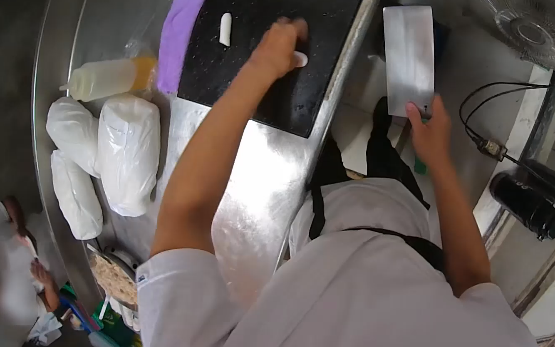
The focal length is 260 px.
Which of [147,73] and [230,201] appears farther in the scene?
[230,201]

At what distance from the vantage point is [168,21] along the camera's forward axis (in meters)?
0.468

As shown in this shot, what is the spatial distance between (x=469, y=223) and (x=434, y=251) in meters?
0.105

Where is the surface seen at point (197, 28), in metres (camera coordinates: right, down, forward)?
(-0.188, -0.303, 0.469)

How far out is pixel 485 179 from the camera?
0.502 meters

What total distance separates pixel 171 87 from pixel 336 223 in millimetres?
464

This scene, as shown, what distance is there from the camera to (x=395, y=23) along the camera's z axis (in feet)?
1.111

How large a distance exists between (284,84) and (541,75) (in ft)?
2.150

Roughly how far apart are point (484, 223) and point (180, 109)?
2.791 ft

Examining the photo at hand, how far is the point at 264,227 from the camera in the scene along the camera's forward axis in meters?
0.647

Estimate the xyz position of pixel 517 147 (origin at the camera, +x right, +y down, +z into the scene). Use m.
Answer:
(0.614, -0.070, 0.444)

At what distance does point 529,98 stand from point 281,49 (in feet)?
2.050

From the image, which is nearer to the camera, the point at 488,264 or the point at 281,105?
the point at 488,264

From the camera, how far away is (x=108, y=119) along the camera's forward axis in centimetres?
45.0

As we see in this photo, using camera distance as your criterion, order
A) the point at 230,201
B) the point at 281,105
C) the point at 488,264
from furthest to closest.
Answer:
the point at 230,201 → the point at 281,105 → the point at 488,264

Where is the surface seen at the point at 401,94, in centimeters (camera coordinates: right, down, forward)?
(21.5, -14.3, 40.0)

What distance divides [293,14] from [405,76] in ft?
0.792

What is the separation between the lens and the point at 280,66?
364 mm

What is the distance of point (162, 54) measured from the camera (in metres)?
0.503

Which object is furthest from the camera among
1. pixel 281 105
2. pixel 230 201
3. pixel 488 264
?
pixel 230 201

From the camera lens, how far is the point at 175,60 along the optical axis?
503mm

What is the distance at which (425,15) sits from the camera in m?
0.292
